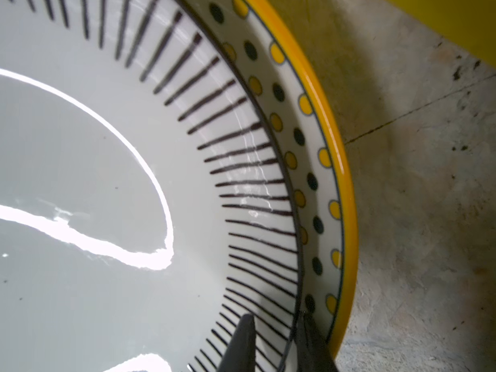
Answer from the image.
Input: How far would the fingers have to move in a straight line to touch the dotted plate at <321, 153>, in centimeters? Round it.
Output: 6
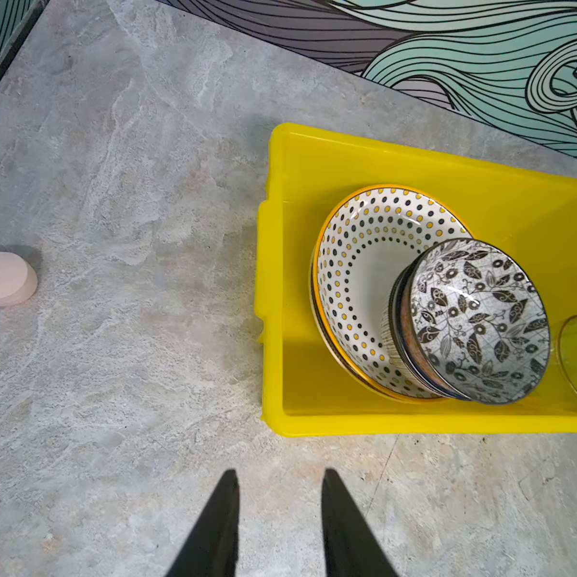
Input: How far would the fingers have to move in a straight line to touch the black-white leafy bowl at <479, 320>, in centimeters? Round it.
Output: 26
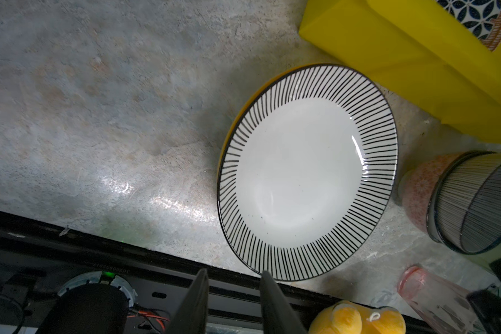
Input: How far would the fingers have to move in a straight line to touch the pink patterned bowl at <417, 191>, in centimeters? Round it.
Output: 27
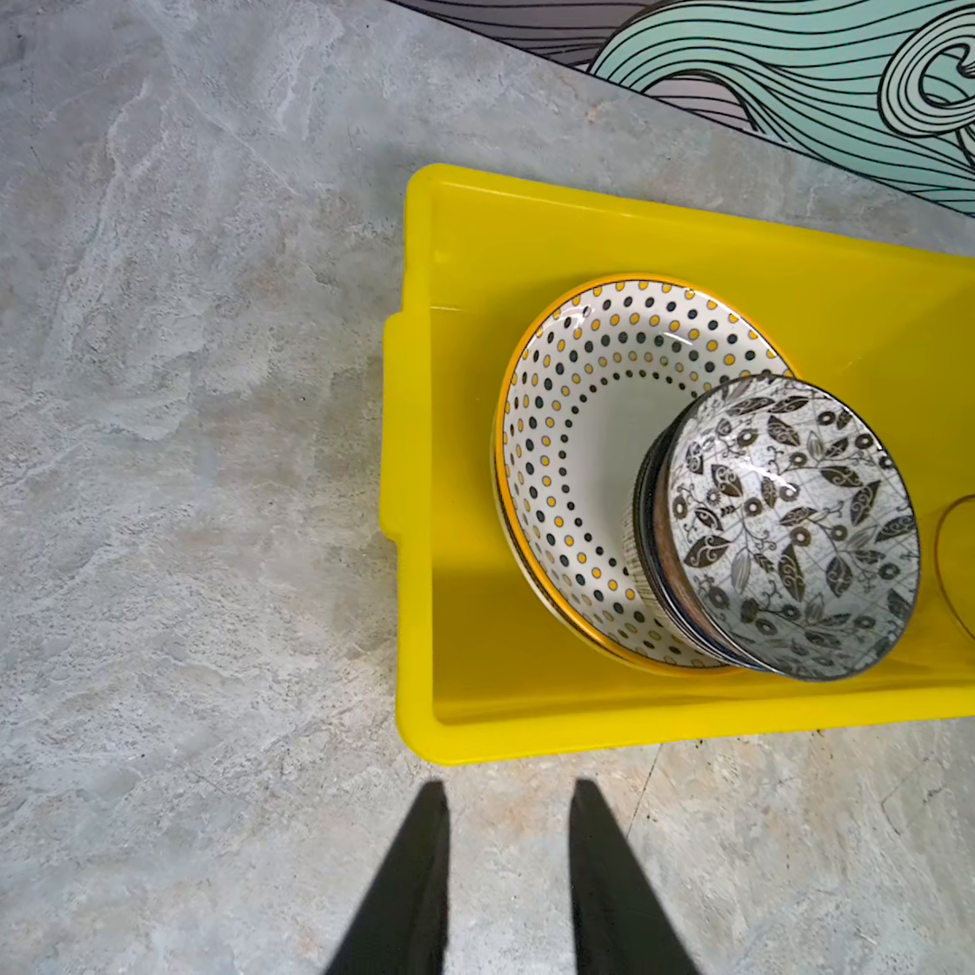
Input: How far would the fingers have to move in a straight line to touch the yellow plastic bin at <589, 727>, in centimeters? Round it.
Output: 13
